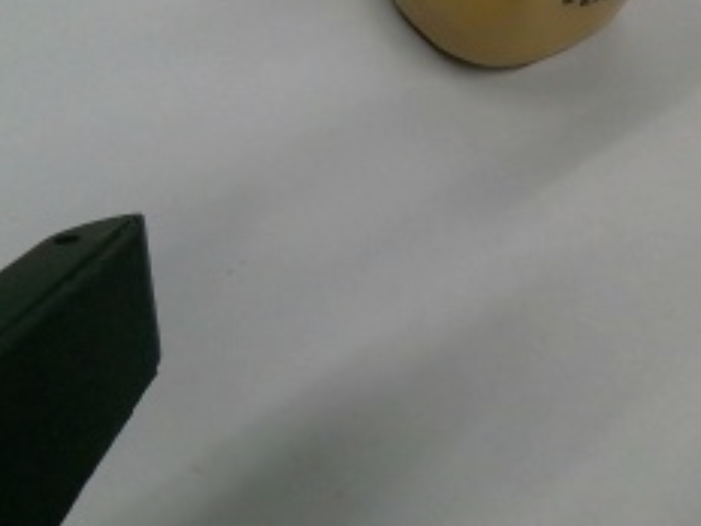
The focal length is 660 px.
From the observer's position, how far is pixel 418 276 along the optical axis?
0.159 meters

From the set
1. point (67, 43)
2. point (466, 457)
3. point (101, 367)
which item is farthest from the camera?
point (67, 43)

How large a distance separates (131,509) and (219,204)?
6.7 centimetres

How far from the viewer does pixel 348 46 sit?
183 mm

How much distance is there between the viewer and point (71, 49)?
0.552ft

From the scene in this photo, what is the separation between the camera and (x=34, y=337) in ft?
0.226

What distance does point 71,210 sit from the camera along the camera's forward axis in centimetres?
15.2

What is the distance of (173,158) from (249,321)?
4.5 cm

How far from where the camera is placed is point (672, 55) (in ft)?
0.669

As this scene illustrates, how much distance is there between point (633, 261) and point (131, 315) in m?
0.134

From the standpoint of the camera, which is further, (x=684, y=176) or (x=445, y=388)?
(x=684, y=176)

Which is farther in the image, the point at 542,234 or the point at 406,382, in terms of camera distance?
the point at 542,234

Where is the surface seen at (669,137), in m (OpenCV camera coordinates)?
(0.097, -0.038, 0.190)

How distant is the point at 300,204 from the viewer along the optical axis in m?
0.161

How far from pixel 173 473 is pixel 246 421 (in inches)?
0.65

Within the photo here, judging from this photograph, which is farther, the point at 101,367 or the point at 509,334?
the point at 509,334

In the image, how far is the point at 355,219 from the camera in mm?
162

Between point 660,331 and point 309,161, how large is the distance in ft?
0.329

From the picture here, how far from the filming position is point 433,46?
0.188 m

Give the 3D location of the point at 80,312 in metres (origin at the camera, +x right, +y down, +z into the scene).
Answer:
(-0.030, 0.005, 0.076)

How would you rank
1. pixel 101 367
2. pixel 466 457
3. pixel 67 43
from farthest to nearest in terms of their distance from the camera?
1. pixel 67 43
2. pixel 466 457
3. pixel 101 367

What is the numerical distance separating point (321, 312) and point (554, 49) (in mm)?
103

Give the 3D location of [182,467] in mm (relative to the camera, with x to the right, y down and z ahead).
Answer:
(-33, 40, 135)
